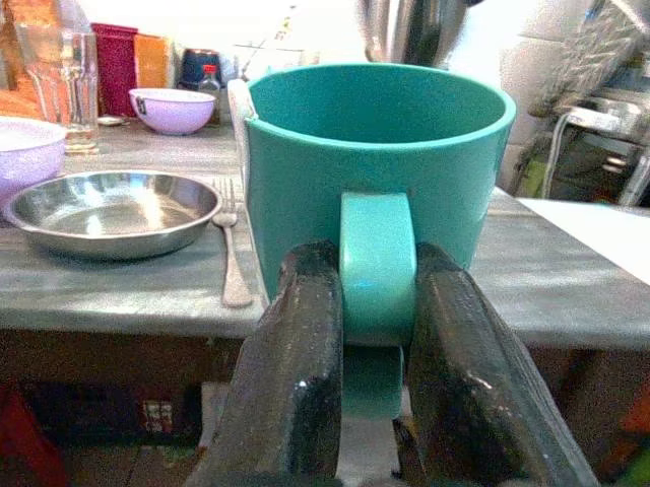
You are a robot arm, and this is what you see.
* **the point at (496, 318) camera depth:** 7 centimeters.
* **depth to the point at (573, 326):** 33 centimeters.
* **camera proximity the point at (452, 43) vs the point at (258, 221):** The point at (258, 221).
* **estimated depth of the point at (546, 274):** 40 centimeters.
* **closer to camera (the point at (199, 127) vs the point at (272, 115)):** The point at (272, 115).
